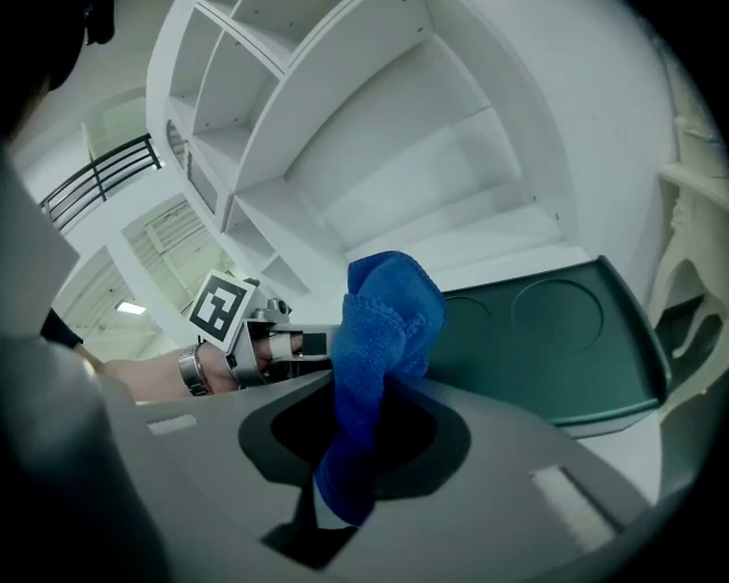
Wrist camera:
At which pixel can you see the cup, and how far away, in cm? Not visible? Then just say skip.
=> skip
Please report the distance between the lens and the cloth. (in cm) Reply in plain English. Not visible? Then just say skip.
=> Looking through the camera, the cloth is about 8.8 cm away.
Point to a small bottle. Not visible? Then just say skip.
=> skip
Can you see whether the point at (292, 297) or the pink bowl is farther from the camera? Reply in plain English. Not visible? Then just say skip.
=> skip
